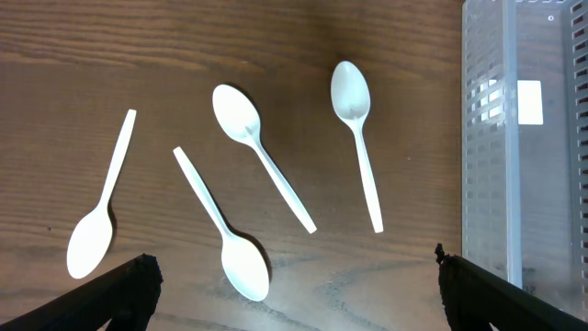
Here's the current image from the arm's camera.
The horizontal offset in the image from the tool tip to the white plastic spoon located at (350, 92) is 53 mm right.
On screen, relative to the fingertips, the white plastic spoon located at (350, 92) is higher.
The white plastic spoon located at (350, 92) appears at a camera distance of 293 mm.
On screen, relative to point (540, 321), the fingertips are higher.
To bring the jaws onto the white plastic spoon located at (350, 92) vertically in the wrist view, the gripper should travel 8 mm up.
